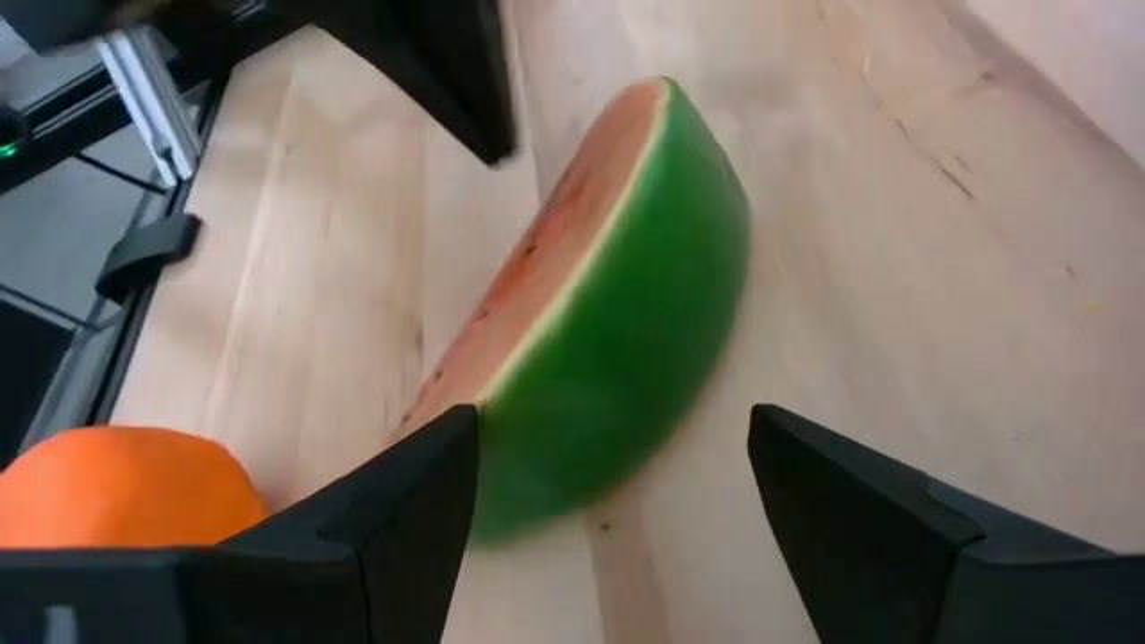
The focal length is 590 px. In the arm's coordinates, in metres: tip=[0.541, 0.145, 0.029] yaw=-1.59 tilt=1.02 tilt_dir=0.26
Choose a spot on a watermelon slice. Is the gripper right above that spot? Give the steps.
Watermelon slice: pixel (600, 306)
Going straight down, the gripper lands at: (675, 481)
Offset right in the picture ≈ -0.001 m
Offset up in the picture ≈ 0.021 m
Picture right, in the arm's axes = (cos(yaw), sin(yaw)) = (cos(-1.59), sin(-1.59)) = (-0.019, -1.000)
Picture up, in the arm's axes = (-sin(yaw), cos(yaw)) = (1.000, -0.019)
Move = offset right × picture right + offset up × picture up = -0.001 × (-0.019, -1.000) + 0.021 × (1.000, -0.019) = (0.021, 0.001) m
Target = tip + move = (0.541, 0.145) + (0.021, 0.001) = (0.562, 0.146) m
Distance to move = √(0.021² + 0.001²) = 0.021 m
Lined up (within 0.02 m)? 0.021 ≥ 0.02, so no
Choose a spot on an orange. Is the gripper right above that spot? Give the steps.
Orange: pixel (117, 483)
Going straight down, the gripper lands at: (675, 481)
Offset right in the picture ≈ -0.118 m
Offset up in the picture ≈ -0.001 m
Picture right, in the arm's axes = (cos(yaw), sin(yaw)) = (cos(-1.59), sin(-1.59)) = (-0.019, -1.000)
Picture up, in the arm's axes = (-sin(yaw), cos(yaw)) = (1.000, -0.019)
Move = offset right × picture right + offset up × picture up = -0.118 × (-0.019, -1.000) + (-0.001) × (1.000, -0.019) = (0.001, 0.118) m
Target = tip + move = (0.541, 0.145) + (0.001, 0.118) = (0.542, 0.263) m
Distance to move = √(0.001² + 0.118²) = 0.118 m
Lined up (within 0.02 m)? 0.118 ≥ 0.02, so no
